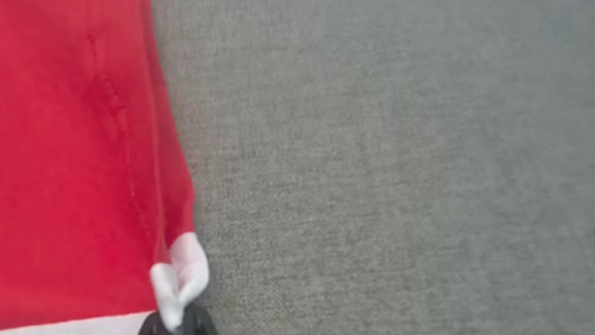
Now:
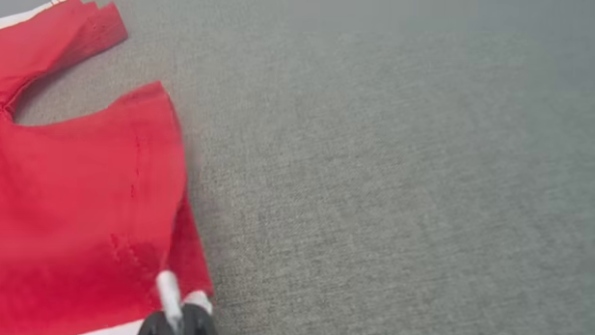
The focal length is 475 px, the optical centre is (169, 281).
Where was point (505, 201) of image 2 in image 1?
[467, 124]
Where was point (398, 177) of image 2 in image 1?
[345, 81]
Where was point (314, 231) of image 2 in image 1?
[232, 141]
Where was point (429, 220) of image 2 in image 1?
[371, 140]
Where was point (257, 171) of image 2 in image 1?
[177, 58]
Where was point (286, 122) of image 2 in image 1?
out of view
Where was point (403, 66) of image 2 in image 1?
out of view
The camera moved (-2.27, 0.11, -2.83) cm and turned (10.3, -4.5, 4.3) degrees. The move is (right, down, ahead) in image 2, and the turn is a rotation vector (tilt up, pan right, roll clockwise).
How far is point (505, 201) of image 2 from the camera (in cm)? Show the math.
Same point in image 1: (467, 124)
Lens distortion: small
Without the rotation = (467, 124) rotated by (-10.3, 4.5, -4.3) degrees = (496, 186)
Disparity in y = 186 − 201 = -15 px
Pixels from centre = 186 − 281 = -95 px
Depth = (focal length × move down − pixels from centre × move ahead) ÷ disparity = (475 × 0.11 − (-95) × (-2.83)) ÷ (-15) = (52.25 − 268.85) ÷ (-15) = -216.6 ÷ (-15) = 14.4 cm
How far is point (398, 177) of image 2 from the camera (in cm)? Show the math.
Same point in image 1: (345, 81)
Lens distortion: small
Without the rotation = (345, 81) rotated by (-10.3, 4.5, -4.3) degrees = (365, 158)
Disparity in x = 365 − 398 = -33 px
Pixels from centre = 365 − 169 = 196 px
Depth = (focal length × move right − pixels from centre × move ahead) ÷ disparity = (475 × (-2.27) − 196 × (-2.83)) ÷ (-33) = (-1078.25 − (-554.68)) ÷ (-33) = -523.57 ÷ (-33) = 15.9 cm
